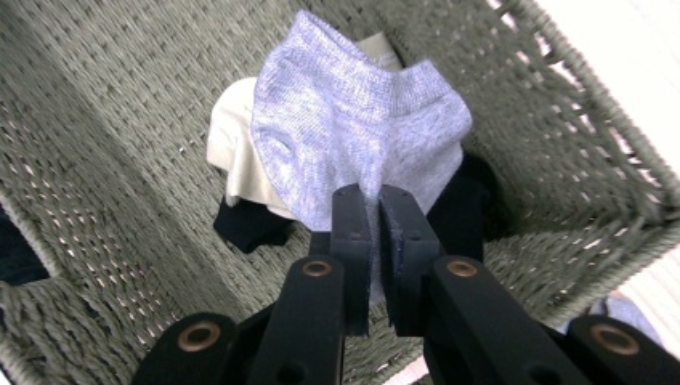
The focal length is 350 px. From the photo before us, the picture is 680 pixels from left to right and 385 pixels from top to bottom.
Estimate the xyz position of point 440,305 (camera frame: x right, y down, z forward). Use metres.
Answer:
(0.019, 0.022, 0.067)

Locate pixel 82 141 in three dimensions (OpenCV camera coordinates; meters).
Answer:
(-0.192, -0.038, 0.259)

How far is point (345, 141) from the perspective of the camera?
0.098 m

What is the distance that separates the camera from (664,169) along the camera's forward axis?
13.0 cm

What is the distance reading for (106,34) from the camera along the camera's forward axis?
0.258 meters

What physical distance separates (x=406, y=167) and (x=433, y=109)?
2.2cm

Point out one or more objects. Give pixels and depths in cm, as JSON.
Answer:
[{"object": "grey sock", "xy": [353, 127], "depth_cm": 9.7}]

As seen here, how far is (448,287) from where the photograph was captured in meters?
0.065

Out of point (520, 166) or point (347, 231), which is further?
point (520, 166)

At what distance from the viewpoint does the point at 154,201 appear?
25.7 centimetres

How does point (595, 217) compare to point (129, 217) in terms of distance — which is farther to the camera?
point (129, 217)

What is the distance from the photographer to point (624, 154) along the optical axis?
0.138 metres

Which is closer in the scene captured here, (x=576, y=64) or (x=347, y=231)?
(x=347, y=231)

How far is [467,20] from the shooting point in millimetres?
168

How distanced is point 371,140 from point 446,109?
0.108 feet

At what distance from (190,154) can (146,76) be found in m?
0.067

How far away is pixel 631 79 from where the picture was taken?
24.7 cm

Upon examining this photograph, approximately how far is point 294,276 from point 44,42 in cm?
31.3
